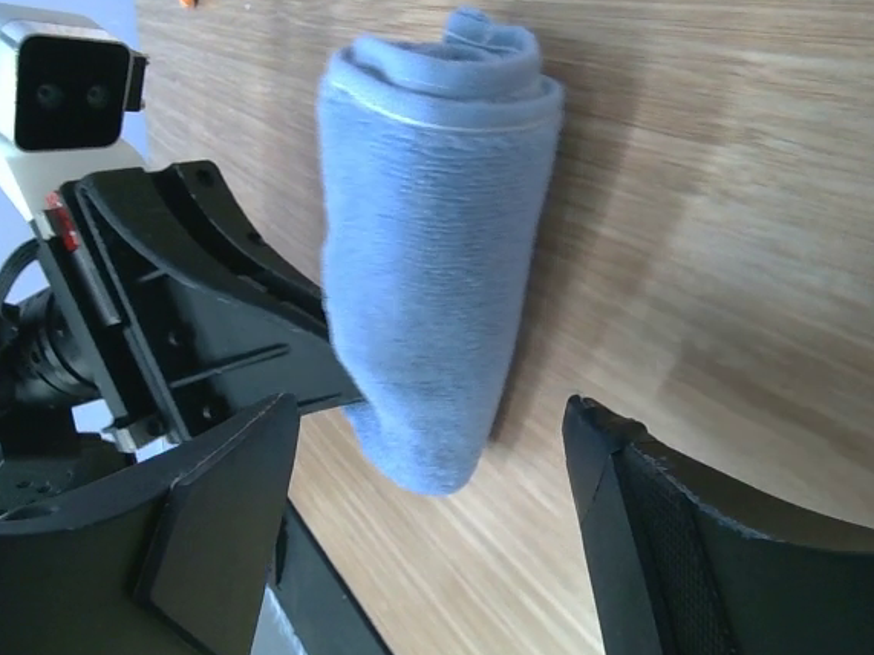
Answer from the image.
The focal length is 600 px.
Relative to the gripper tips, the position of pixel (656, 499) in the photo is lower.
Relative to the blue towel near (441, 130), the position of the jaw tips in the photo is lower.
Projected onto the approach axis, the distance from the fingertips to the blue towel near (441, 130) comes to 3 centimeters.
